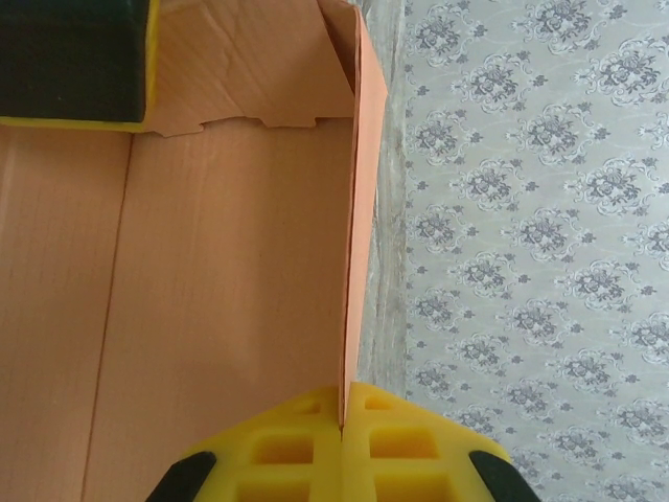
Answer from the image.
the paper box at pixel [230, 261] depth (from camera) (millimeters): 133
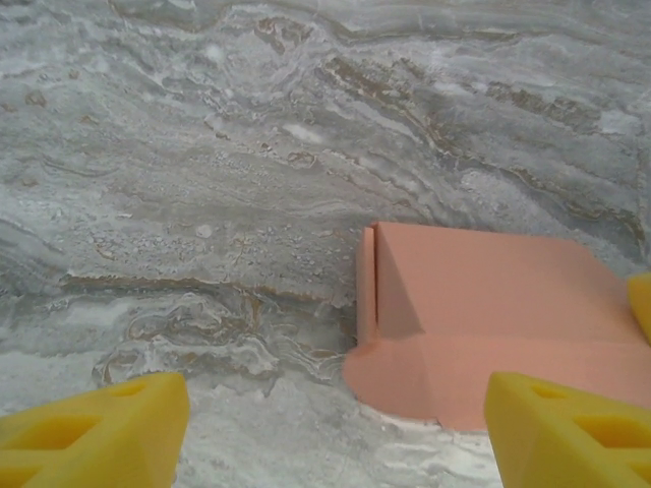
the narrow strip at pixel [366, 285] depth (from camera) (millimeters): 229
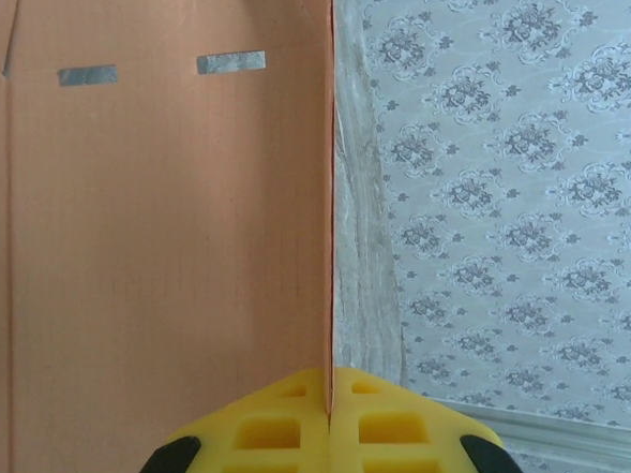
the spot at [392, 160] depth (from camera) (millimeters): 516
